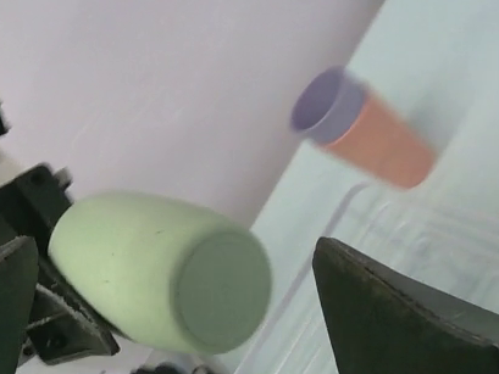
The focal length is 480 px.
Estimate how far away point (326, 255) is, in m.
0.136
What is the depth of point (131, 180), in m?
0.841
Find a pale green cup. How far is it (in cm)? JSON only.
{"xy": [170, 272], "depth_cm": 17.8}
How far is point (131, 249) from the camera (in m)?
0.195
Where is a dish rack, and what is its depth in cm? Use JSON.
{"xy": [480, 260], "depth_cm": 44.0}
